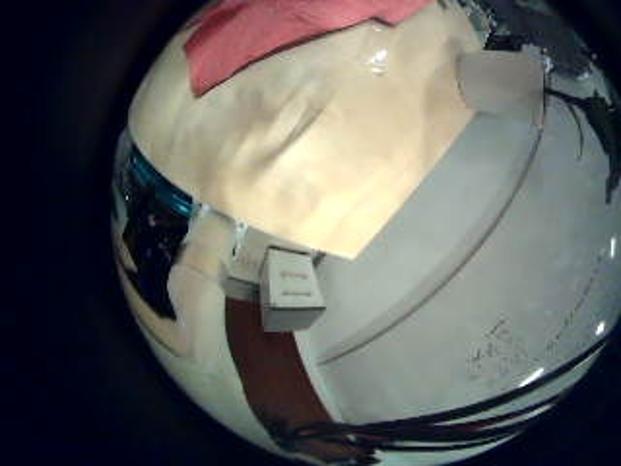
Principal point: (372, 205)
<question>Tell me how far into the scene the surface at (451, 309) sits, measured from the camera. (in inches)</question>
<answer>20.3</answer>
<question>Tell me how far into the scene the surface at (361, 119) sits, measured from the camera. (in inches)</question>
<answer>8.9</answer>
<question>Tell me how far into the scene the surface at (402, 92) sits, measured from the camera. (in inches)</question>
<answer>8.9</answer>
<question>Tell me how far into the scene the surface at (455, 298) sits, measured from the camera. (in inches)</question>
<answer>20.9</answer>
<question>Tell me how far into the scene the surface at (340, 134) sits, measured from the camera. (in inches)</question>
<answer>8.8</answer>
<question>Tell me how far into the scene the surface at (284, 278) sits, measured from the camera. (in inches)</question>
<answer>34.6</answer>
